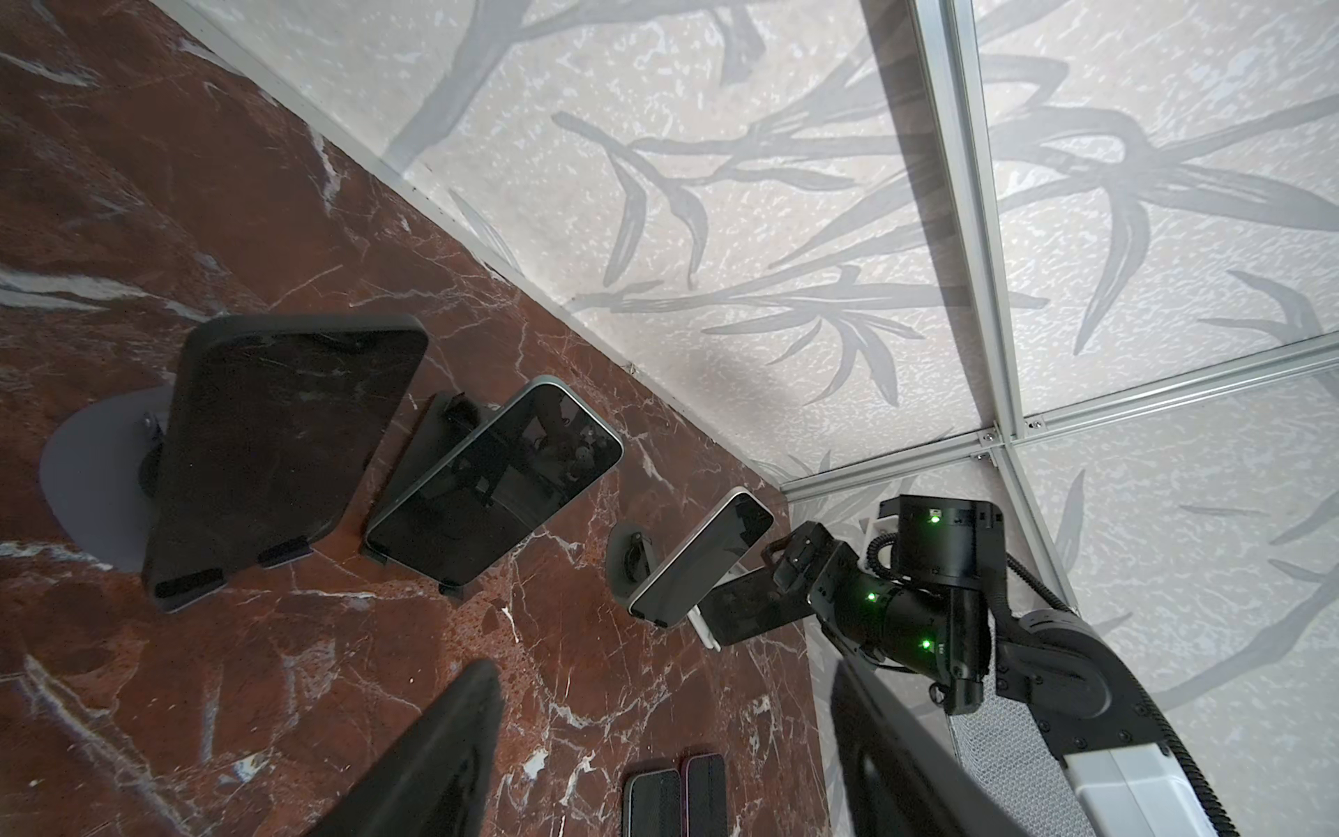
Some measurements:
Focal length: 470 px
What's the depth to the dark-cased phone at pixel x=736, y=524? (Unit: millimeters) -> It's 422 mm away.
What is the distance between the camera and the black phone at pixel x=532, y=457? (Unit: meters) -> About 0.265 m from the camera.
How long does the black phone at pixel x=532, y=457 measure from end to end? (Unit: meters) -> 0.146 m.
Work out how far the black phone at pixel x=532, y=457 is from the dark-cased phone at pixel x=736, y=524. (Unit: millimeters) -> Straight line: 220 mm.
